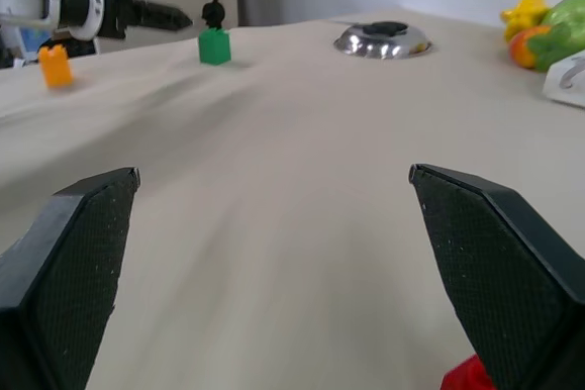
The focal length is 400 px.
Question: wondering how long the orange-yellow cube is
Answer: 5 cm.

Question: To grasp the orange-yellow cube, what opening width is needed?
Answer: 3 cm.

